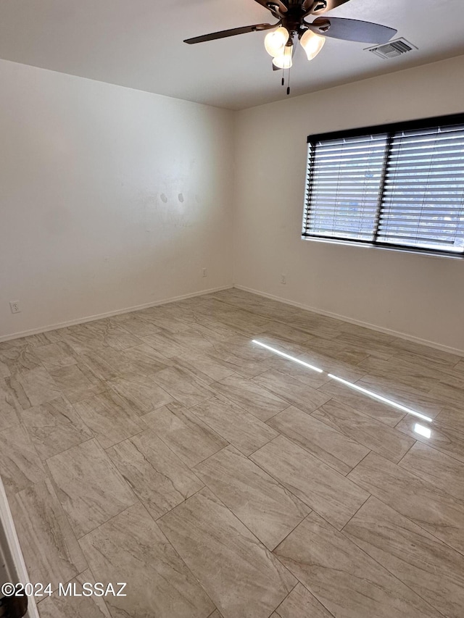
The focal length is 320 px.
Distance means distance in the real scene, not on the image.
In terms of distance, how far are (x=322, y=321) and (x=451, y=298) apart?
4.19 ft

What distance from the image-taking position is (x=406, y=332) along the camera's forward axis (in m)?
3.29

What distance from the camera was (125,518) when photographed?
4.73ft

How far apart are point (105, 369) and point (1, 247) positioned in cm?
157

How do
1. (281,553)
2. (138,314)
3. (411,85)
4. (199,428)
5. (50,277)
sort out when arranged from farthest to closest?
(138,314)
(50,277)
(411,85)
(199,428)
(281,553)

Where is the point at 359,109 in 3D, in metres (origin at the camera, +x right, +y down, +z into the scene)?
(1.27, -1.98, 3.17)

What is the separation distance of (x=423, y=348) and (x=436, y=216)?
125 cm

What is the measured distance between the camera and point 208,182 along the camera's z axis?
4387 millimetres

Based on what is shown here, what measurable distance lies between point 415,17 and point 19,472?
3.47m

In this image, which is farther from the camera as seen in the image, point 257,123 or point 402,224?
point 257,123

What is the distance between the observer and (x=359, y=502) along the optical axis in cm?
154

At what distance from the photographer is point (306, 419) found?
2098 millimetres

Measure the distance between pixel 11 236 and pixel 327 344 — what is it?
3208mm

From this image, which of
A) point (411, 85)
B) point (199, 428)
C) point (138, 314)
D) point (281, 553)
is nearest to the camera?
point (281, 553)

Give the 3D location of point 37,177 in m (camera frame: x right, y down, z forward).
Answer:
(-1.86, -1.25, 3.05)

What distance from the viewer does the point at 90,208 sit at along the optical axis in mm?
3443

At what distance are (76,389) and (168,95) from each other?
10.9 feet

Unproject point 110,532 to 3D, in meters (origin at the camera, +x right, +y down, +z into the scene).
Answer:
(-0.52, 0.96, 1.38)

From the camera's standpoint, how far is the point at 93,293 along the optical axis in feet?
12.1

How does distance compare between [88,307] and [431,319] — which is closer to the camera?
[431,319]

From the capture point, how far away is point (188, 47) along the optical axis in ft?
7.84

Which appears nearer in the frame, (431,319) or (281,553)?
(281,553)

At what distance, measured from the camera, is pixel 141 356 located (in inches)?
115
